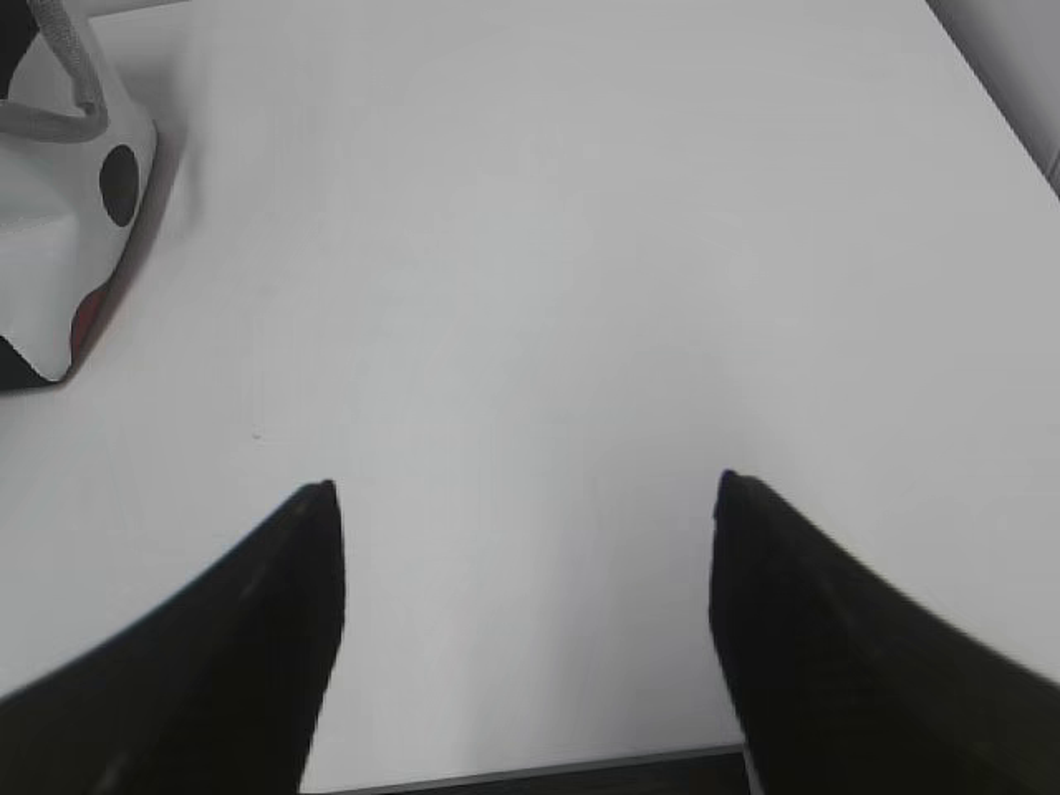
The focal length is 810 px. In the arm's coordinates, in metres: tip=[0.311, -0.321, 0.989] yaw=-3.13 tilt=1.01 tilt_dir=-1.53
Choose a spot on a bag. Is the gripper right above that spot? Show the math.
Bag: pixel (75, 136)
Spot straight below the gripper: (543, 763)
Offset right in the picture ≈ -0.226 m
Offset up in the picture ≈ 0.281 m
Picture right, in the arm's axes = (cos(yaw), sin(yaw)) = (cos(-3.13), sin(-3.13)) = (-1.000, -0.012)
Picture up, in the arm's axes = (-sin(yaw), cos(yaw)) = (0.012, -1.000)
Move = offset right · picture right + offset up · picture up = -0.226 · (-1.000, -0.012) + 0.281 · (0.012, -1.000) = (0.229, -0.278) m
Goal = tip + move = (0.311, -0.321) + (0.229, -0.278) = (0.540, -0.599) m
Distance to move = √(0.229² + (-0.278)²) = 0.360 m
Lined up (within 0.02 m)? 0.360 ≥ 0.02, so no
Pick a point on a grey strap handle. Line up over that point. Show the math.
Grey strap handle: pixel (20, 120)
Spot straight below the gripper: (543, 763)
Offset right in the picture ≈ -0.237 m
Offset up in the picture ≈ 0.267 m
Picture right, in the arm's axes = (cos(yaw), sin(yaw)) = (cos(-3.13), sin(-3.13)) = (-1.000, -0.012)
Picture up, in the arm's axes = (-sin(yaw), cos(yaw)) = (0.012, -1.000)
Move = offset right · picture right + offset up · picture up = -0.237 · (-1.000, -0.012) + 0.267 · (0.012, -1.000) = (0.240, -0.264) m
Goal = tip + move = (0.311, -0.321) + (0.240, -0.264) = (0.551, -0.585) m
Distance to move = √(0.240² + (-0.264)²) = 0.357 m
Lined up already (within 0.02 m)? 0.357 ≥ 0.02, so no
